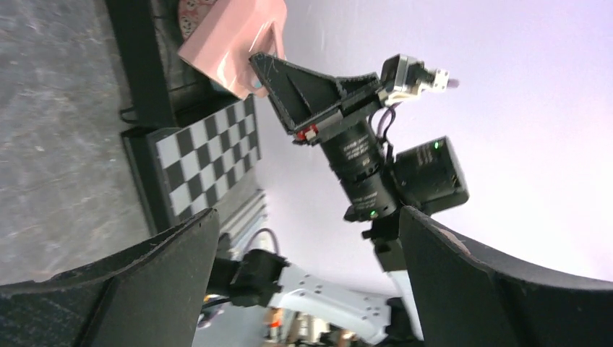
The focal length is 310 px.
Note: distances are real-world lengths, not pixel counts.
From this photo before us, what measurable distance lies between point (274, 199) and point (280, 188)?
0.040 metres

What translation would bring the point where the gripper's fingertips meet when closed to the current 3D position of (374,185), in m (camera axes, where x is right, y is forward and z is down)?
(0.066, 0.171, -0.007)

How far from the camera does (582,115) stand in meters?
0.613

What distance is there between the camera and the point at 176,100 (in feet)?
1.420

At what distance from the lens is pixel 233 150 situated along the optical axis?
0.573 meters

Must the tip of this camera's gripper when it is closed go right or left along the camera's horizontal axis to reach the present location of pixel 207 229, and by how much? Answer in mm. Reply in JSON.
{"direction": "left", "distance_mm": 42}

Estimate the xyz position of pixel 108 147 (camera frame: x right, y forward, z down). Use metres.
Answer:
(-0.233, 0.354, -0.030)

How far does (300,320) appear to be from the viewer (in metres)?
1.159

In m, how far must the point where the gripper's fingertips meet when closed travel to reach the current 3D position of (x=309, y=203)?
0.669

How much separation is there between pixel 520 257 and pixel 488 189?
196 millimetres

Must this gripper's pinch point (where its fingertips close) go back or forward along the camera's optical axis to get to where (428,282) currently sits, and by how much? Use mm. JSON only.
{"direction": "back", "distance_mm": 38}

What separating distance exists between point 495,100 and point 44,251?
2.482ft

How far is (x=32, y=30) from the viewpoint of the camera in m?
0.274

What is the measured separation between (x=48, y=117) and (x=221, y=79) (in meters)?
0.163

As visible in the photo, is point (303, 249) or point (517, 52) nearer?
point (517, 52)

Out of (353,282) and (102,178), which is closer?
(102,178)

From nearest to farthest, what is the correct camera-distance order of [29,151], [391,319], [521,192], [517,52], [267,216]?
1. [29,151]
2. [391,319]
3. [517,52]
4. [521,192]
5. [267,216]

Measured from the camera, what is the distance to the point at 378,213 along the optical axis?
1.086ft

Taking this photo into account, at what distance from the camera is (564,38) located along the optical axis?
0.579 metres

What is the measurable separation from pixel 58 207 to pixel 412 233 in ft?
1.116

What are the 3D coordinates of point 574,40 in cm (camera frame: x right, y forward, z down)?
(48.9, 57.6, -25.0)

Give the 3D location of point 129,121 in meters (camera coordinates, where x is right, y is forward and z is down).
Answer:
(-0.216, 0.368, -0.063)

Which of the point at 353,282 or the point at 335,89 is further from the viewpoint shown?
the point at 353,282

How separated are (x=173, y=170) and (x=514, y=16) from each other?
0.661 m

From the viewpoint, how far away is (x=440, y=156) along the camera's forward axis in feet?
0.975

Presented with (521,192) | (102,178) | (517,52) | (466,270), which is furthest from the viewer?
(521,192)

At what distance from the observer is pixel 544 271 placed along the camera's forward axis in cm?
7.5
